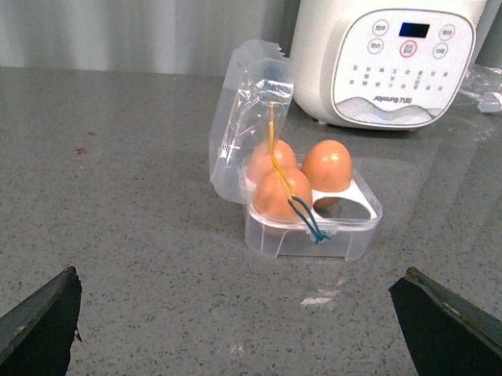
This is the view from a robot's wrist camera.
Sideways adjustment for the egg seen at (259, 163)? I'd say 34 mm to the right.
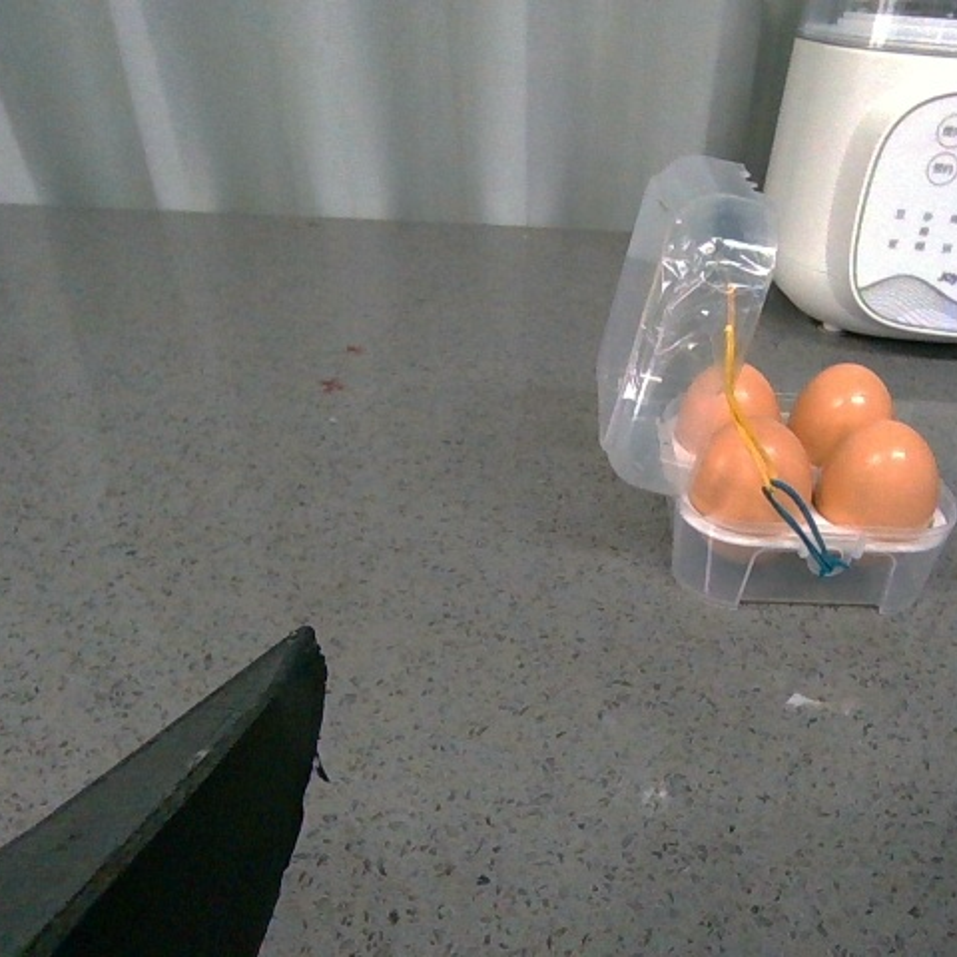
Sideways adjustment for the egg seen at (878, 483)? I'd say 92 mm to the right.
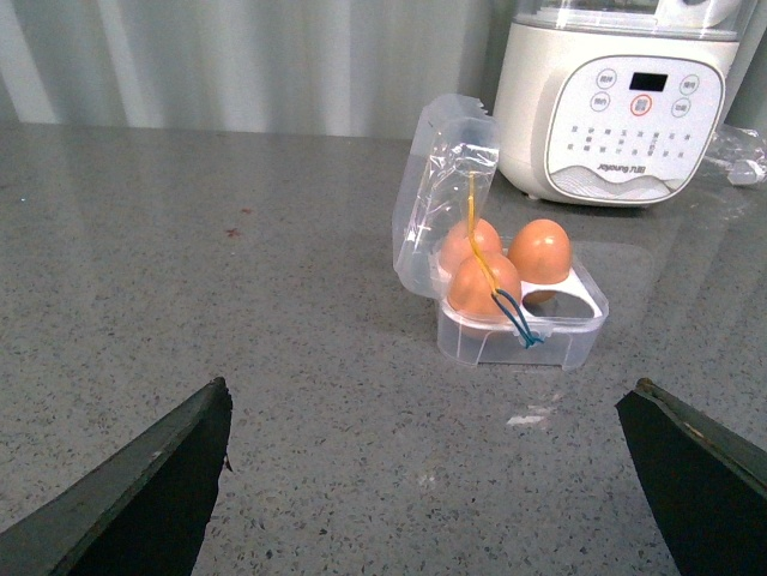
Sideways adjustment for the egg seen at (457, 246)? I'd say 36 mm to the right.
